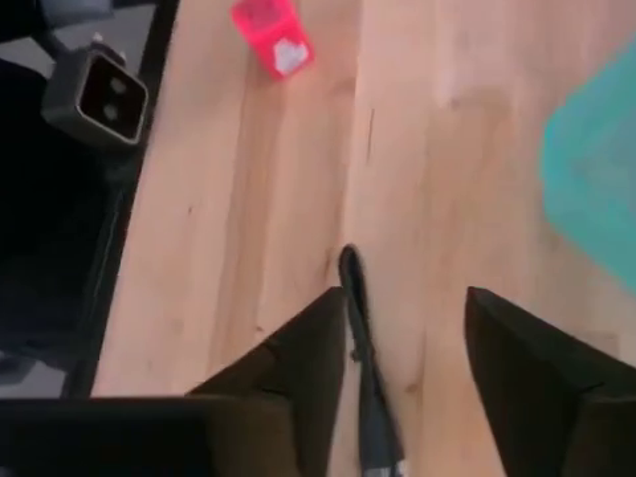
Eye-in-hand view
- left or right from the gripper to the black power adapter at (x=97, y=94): left
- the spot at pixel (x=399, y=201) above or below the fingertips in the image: above
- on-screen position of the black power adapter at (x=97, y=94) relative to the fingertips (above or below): above
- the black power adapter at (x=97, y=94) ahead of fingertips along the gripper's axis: 16.8 cm
